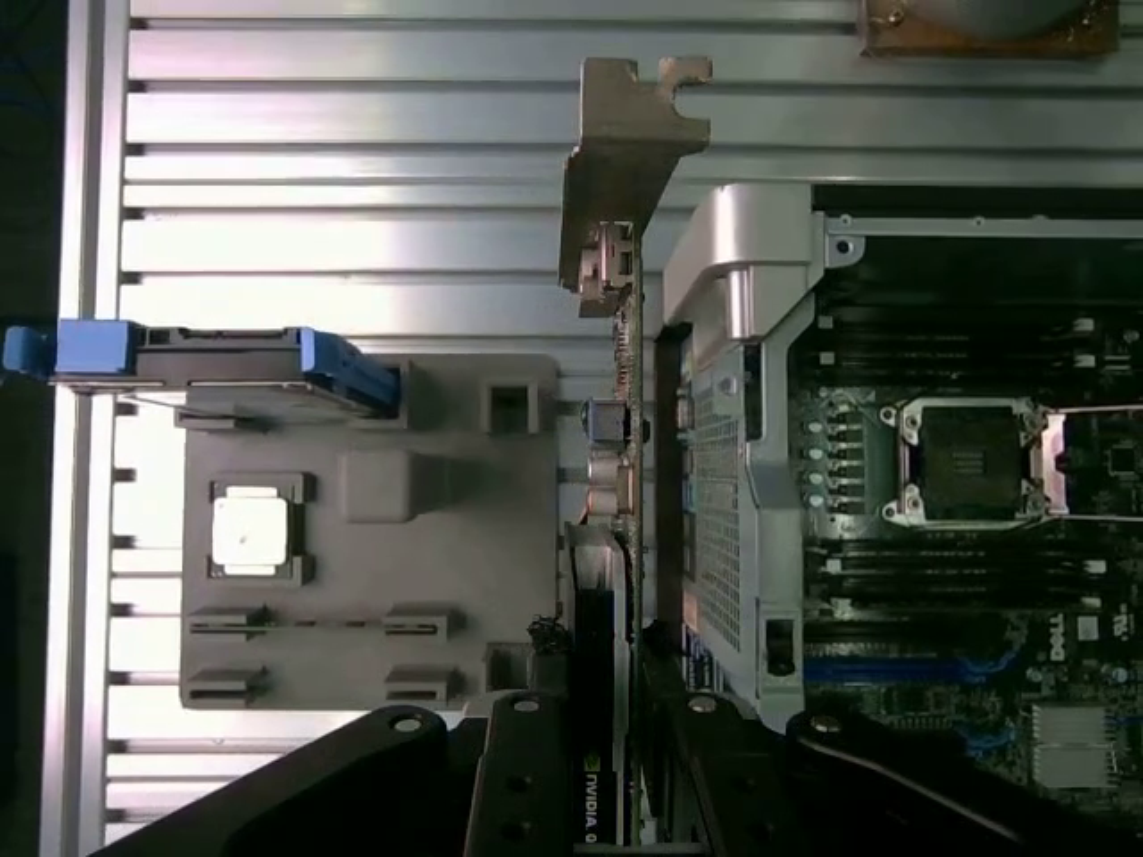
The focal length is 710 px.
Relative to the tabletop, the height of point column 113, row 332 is 16.1 centimetres.
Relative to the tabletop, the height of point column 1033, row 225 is 15.4 centimetres.
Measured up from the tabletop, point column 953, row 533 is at 0.0 centimetres.
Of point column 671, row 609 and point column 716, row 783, point column 716, row 783 is higher.
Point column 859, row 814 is 31.8 centimetres above the tabletop.
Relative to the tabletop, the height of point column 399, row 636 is 2.0 centimetres.
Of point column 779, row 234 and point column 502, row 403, point column 779, row 234 is higher.
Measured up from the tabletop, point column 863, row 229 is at 15.7 centimetres.
